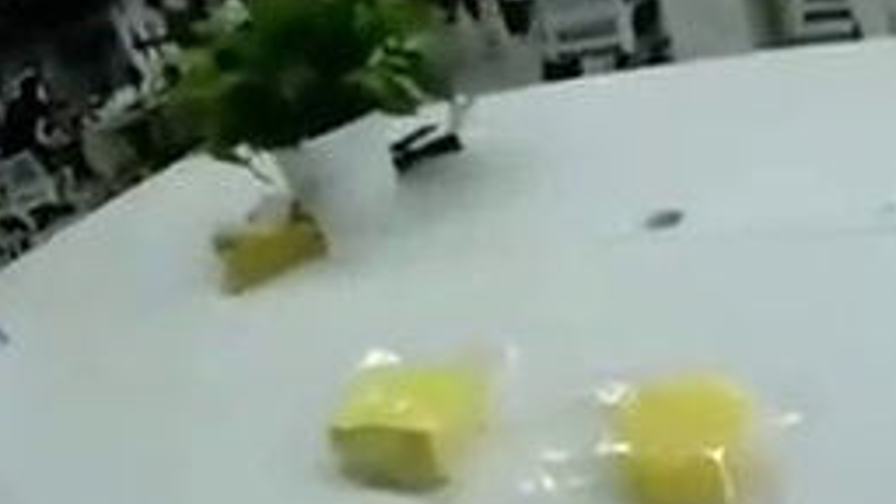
Q: Quick check: width of the square block at pixel (414, 421)? Use centimeters. Leave out the unit.
A: 9.8
Q: Depth reading at the round block at pixel (687, 442)? Use centimeters. Leave out the unit.
A: 33.3
Q: Is it the square block at pixel (414, 421) or the plant at pixel (302, 82) that's farther from the camera?
A: plant
